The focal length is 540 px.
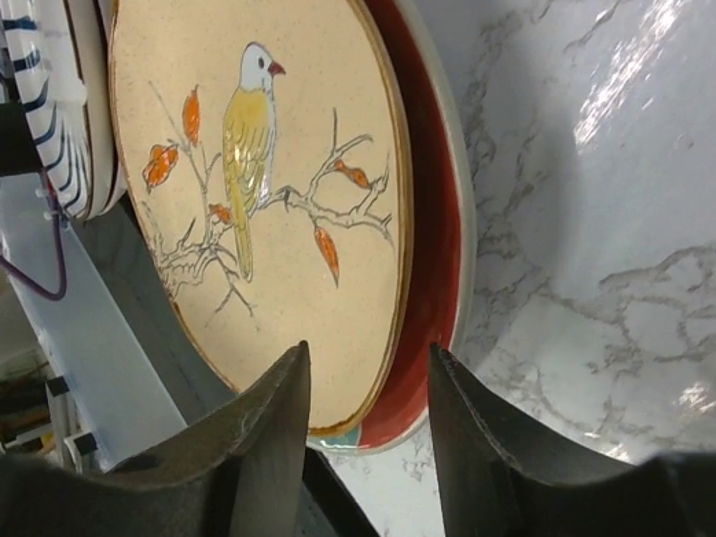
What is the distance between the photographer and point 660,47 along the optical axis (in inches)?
4.68

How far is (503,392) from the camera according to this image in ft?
0.592

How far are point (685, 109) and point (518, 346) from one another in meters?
0.084

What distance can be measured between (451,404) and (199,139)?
188mm

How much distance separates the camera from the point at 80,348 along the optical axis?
0.682m

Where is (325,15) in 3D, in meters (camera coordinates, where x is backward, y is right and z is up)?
(-0.152, -0.009, 0.071)

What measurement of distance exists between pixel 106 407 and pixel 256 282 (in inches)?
20.40

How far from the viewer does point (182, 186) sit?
26.9 centimetres

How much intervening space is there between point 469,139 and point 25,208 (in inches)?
28.27

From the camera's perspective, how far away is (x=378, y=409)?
189mm

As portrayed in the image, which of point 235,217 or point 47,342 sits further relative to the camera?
point 47,342

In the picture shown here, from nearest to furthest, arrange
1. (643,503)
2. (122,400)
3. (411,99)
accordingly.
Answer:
(643,503) → (411,99) → (122,400)

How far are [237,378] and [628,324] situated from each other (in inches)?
6.92

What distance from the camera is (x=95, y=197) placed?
0.982 feet

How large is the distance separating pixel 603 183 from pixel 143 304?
38.5 cm

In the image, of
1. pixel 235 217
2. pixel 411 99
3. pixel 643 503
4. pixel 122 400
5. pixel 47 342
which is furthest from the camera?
pixel 47 342

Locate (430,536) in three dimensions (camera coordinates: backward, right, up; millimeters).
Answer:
(-236, 33, -120)

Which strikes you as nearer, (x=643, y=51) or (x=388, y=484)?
(x=643, y=51)

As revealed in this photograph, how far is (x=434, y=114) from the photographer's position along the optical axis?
0.439ft

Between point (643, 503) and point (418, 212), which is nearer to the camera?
point (643, 503)

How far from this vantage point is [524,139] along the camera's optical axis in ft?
0.494

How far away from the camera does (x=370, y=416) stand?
0.195 m

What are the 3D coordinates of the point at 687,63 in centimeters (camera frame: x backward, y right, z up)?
(-11.6, 7.2, 4.5)
